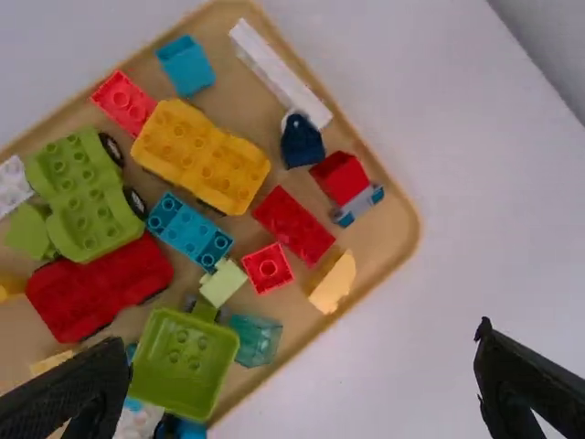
Compared with the spot now at the image centre, does the blue brick near (184, 59) slip out of the picture earlier or later when the camera turns right?
[a] earlier
[b] later
=> [a] earlier
Scanning the photo from its left edge to its right, does the centre come before or after the blue brick near (184, 59)?
[a] before
[b] after
=> [b] after
A scanner reads this picture one horizontal line at a time, beginning with the top line. Which of the red block near (285, 219) or the blue brick near (184, 59) does it reach first?
[a] the red block
[b] the blue brick
=> [b] the blue brick
